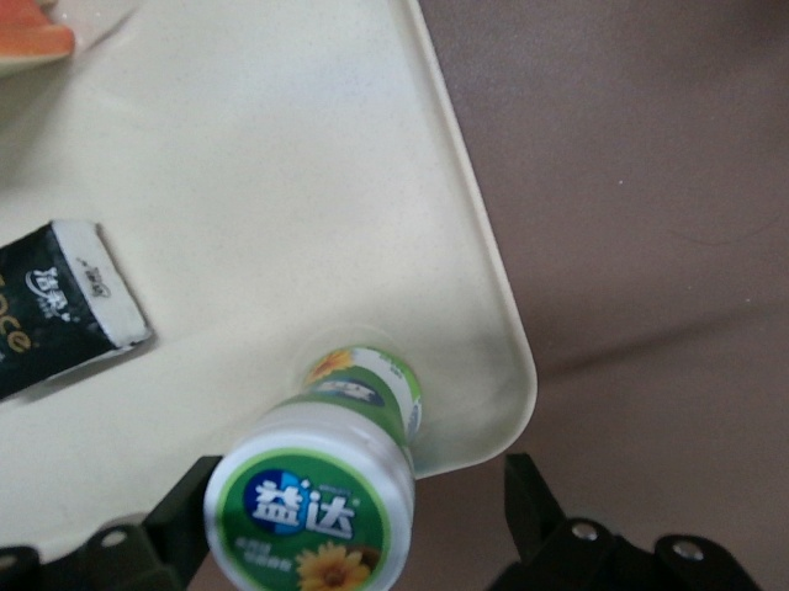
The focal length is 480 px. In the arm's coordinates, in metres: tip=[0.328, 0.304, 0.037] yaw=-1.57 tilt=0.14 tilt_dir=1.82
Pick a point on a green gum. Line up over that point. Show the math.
Green gum: pixel (323, 486)
Going straight down, the gripper lands at: (370, 459)
Error right in the image ≈ -0.004 m
Error up in the image ≈ 0.012 m, ignoring height (the point only appears below the landing spot because of the viewpoint)
Image right, in the arm's axes = (cos(yaw), sin(yaw)) = (cos(-1.57), sin(-1.57)) = (0.001, -1.000)
Image up, in the arm's axes = (-sin(yaw), cos(yaw)) = (1.000, 0.001)
Move = error right · image right + error up · image up = -0.004 · (0.001, -1.000) + 0.012 · (1.000, 0.001) = (0.012, 0.004) m
Target = tip + move = (0.328, 0.304) + (0.012, 0.004) = (0.340, 0.308) m
Distance to move = √(0.012² + 0.004²) = 0.013 m
Already lined up (within 0.02 m)? 0.013 < 0.02, so yes
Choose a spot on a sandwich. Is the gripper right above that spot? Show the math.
Sandwich: pixel (31, 31)
Going straight down, the gripper lands at: (370, 459)
Error right in the image ≈ -0.127 m
Error up in the image ≈ 0.147 m
Image right, in the arm's axes = (cos(yaw), sin(yaw)) = (cos(-1.57), sin(-1.57)) = (0.001, -1.000)
Image up, in the arm's axes = (-sin(yaw), cos(yaw)) = (1.000, 0.001)
Move = error right · image right + error up · image up = -0.127 · (0.001, -1.000) + 0.147 · (1.000, 0.001) = (0.147, 0.127) m
Target = tip + move = (0.328, 0.304) + (0.147, 0.127) = (0.475, 0.431) m
Distance to move = √(0.147² + 0.127²) = 0.194 m
Lined up (within 0.02 m)? 0.194 ≥ 0.02, so no
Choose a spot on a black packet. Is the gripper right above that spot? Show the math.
Black packet: pixel (54, 308)
Going straight down, the gripper lands at: (370, 459)
Error right in the image ≈ -0.123 m
Error up in the image ≈ 0.046 m
Image right, in the arm's axes = (cos(yaw), sin(yaw)) = (cos(-1.57), sin(-1.57)) = (0.001, -1.000)
Image up, in the arm's axes = (-sin(yaw), cos(yaw)) = (1.000, 0.001)
Move = error right · image right + error up · image up = -0.123 · (0.001, -1.000) + 0.046 · (1.000, 0.001) = (0.046, 0.123) m
Target = tip + move = (0.328, 0.304) + (0.046, 0.123) = (0.374, 0.427) m
Distance to move = √(0.046² + 0.123²) = 0.131 m
Lined up (within 0.02 m)? 0.131 ≥ 0.02, so no
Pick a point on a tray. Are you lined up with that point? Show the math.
Tray: pixel (308, 185)
Going straight down, the gripper lands at: (370, 459)
Error right in the image ≈ -0.031 m
Error up in the image ≈ 0.091 m
Image right, in the arm's axes = (cos(yaw), sin(yaw)) = (cos(-1.57), sin(-1.57)) = (0.001, -1.000)
Image up, in the arm's axes = (-sin(yaw), cos(yaw)) = (1.000, 0.001)
Move = error right · image right + error up · image up = -0.031 · (0.001, -1.000) + 0.091 · (1.000, 0.001) = (0.091, 0.031) m
Target = tip + move = (0.328, 0.304) + (0.091, 0.031) = (0.419, 0.335) m
Distance to move = √(0.091² + 0.031²) = 0.096 m
Lined up (within 0.02 m)? 0.096 ≥ 0.02, so no
